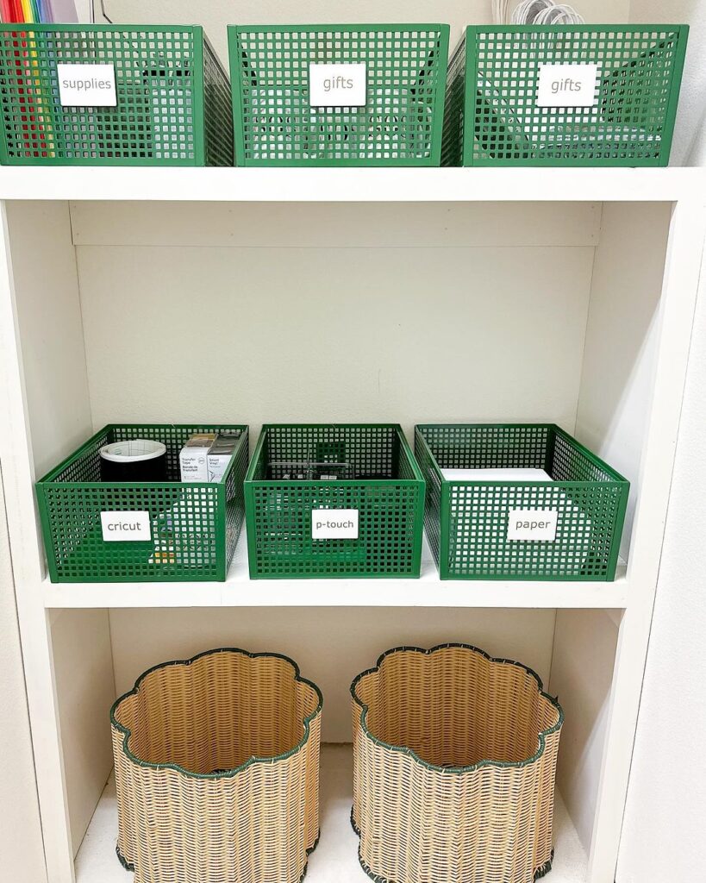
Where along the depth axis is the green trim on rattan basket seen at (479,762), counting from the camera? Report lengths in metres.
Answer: 1.54
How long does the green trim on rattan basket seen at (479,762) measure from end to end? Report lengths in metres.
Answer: 0.31
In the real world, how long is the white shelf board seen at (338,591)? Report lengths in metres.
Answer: 0.82
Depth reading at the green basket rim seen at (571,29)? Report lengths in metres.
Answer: 1.31
